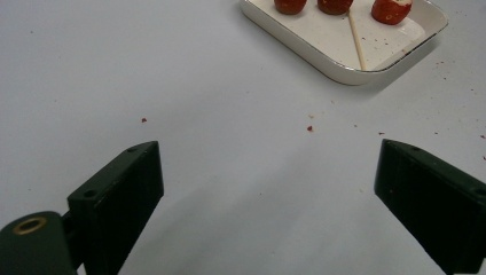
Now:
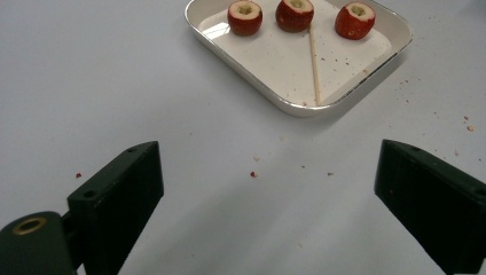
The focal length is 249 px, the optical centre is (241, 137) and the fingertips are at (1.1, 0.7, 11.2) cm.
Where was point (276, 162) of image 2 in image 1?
[330, 120]
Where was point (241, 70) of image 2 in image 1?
[292, 37]
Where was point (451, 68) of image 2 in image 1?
[482, 53]
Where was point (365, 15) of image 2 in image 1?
[402, 1]
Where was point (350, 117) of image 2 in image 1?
[393, 88]
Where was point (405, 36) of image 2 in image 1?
[440, 21]
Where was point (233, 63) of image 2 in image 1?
[283, 30]
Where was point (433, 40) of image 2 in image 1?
[463, 30]
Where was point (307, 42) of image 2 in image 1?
[348, 24]
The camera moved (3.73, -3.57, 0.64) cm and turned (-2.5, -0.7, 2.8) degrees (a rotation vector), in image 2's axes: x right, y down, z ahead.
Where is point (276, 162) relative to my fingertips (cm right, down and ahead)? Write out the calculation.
In image 1: (330, 120)
Lens distortion: small
Corrected for the turn = (330, 120) rotated by (2.5, 0.7, -2.8) degrees = (333, 104)
Parallax in y = 104 - 162 = -58 px
Pixels from centre = 104 - 137 = -33 px
Depth = (focal length * move down - pixels from centre * move ahead) / parallax = (249 * (-3.57) - (-33) * 0.64) / (-58) = (-888.93 - (-21.12)) / (-58) = -867.81 / (-58) = 15.0 cm
Right of the camera = (x - centre x) * depth / focal length = (276 - 241) * 15.0 / 249 = 2.1 cm
Down from the camera = (y - centre y) * depth / focal length = (162 - 137) * 15.0 / 249 = 1.5 cm
Offset = (right, down, depth) - fingertips = (2.1, 1.5, 15.0) - (1.1, 0.7, 11.2) = (1.0, 0.8, 3.8) cm
Between the fingers? no
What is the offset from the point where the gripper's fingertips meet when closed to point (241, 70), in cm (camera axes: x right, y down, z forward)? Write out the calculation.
In image 1: (292, 37)
Lens distortion: small
Corrected for the turn = (292, 37) rotated by (2.5, 0.7, -2.8) degrees = (291, 21)
Parallax in x = 291 - 241 = 50 px
Pixels from centre = 291 - 241 = 50 px
Depth = (focal length * move right - pixels from centre * move ahead) / parallax = (249 * 3.73 - 50 * 0.64) / 50 = (928.77 - 32) / 50 = 896.77 / 50 = 17.9 cm
Right of the camera = (x - centre x) * depth / focal length = (241 - 241) * 17.9 / 249 = 0.0 cm
Down from the camera = (y - centre y) * depth / focal length = (70 - 137) * 17.9 / 249 = -4.8 cm
Offset = (right, down, depth) - fingertips = (0.0, -4.8, 17.9) - (1.1, 0.7, 11.2) = (-1.1, -5.5, 6.7) cm
Between the fingers? no
